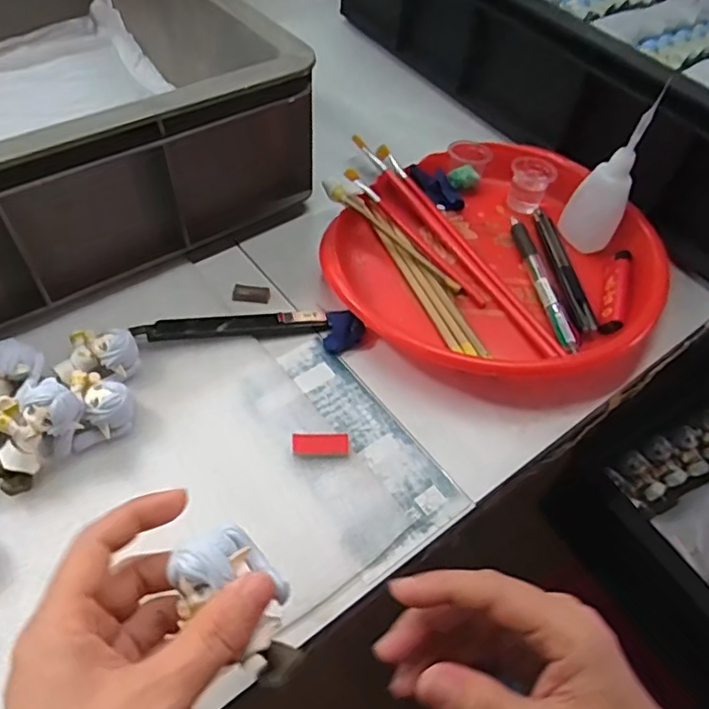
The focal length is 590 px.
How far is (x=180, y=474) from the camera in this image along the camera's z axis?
0.345 meters

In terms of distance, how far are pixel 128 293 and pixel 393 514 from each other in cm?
25.6

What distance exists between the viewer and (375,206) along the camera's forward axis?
47.7 cm

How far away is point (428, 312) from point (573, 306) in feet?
0.345

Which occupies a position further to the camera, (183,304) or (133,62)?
(133,62)

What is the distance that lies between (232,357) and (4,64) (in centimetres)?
45.4

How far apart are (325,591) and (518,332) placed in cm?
22.6

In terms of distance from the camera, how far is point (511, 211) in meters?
0.505

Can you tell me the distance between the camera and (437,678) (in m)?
0.227

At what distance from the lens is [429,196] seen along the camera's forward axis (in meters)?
0.493

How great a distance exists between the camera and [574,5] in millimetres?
700

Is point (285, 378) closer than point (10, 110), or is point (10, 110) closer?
point (285, 378)

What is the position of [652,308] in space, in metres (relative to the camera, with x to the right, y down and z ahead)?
(0.213, -0.033, 0.419)

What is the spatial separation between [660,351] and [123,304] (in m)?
0.392

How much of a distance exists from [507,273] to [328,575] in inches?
10.32

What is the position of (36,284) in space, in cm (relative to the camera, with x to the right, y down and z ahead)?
(-20.8, -4.6, 38.5)

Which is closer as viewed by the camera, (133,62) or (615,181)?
(615,181)

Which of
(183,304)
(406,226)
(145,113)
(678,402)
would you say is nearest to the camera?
(145,113)

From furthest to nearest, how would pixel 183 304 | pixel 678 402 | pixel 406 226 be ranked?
1. pixel 678 402
2. pixel 406 226
3. pixel 183 304

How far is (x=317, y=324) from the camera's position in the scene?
417mm

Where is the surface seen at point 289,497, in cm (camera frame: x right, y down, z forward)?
(-3.8, 8.3, 34.2)

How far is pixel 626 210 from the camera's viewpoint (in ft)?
1.520

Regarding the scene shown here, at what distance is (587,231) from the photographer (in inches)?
18.67
